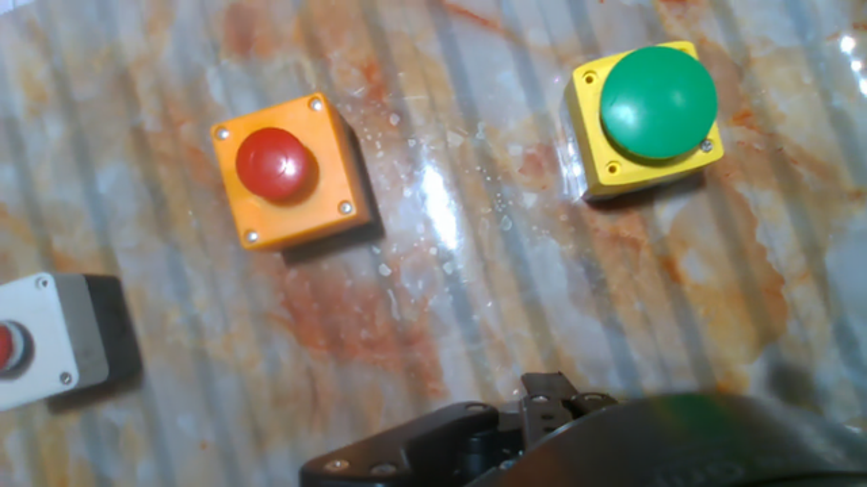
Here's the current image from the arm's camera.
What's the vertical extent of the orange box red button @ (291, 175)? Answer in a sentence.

It stands 8.8 centimeters high.

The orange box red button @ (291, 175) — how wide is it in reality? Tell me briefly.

The orange box red button @ (291, 175): about 8.1 centimeters.

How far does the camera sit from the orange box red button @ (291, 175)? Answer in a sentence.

I'd say 34.0 centimeters.

